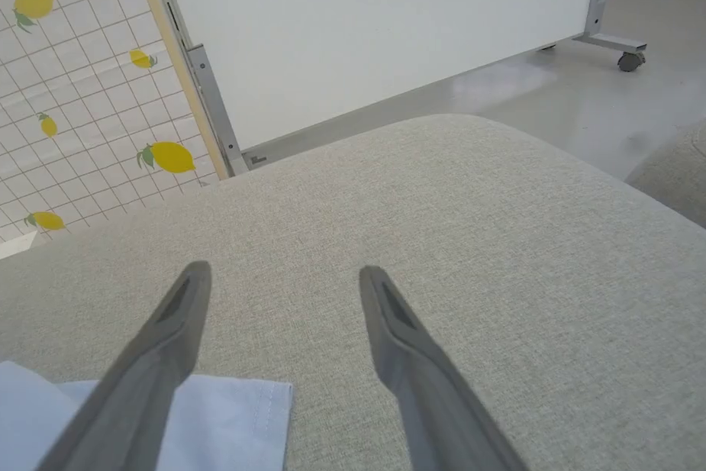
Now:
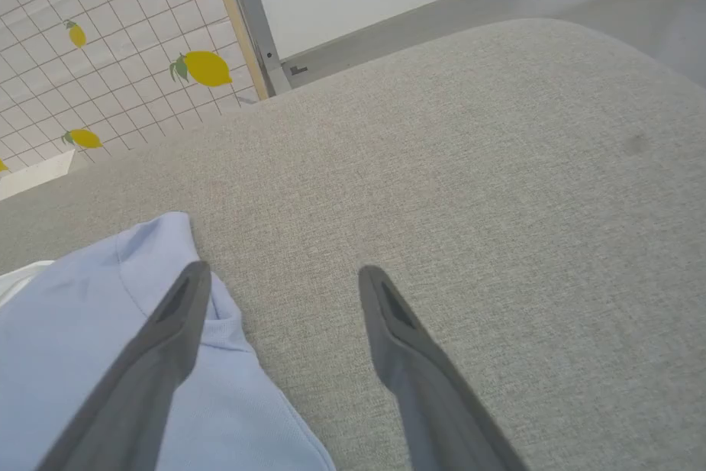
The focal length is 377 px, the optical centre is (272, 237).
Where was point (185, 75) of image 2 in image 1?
[151, 163]
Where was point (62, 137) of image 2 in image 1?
[25, 219]
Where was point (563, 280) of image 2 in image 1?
[477, 323]
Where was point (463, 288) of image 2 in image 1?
hidden
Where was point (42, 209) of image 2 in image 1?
out of view
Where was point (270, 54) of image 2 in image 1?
[231, 146]
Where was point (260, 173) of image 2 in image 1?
[212, 242]
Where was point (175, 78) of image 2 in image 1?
[141, 165]
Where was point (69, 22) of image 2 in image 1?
[42, 114]
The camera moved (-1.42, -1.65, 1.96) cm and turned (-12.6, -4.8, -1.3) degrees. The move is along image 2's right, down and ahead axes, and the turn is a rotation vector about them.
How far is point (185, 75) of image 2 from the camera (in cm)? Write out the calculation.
Match in image 1: (151, 163)
Lens distortion: small
With the camera's turn undone = (151, 163) rotated by (12.6, 4.8, 1.3) degrees = (181, 72)
Parallax in x = 181 − 185 = -4 px, too small to triangulate
Depth by eye ≈ 81.7 cm
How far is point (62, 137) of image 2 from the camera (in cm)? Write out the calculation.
Match in image 1: (25, 219)
Lens distortion: small
With the camera's turn undone = (25, 219) rotated by (12.6, 4.8, 1.3) degrees = (61, 131)
Parallax in y = 131 − 137 = -6 px, too small to triangulate
Depth by eye ≈ 88.2 cm
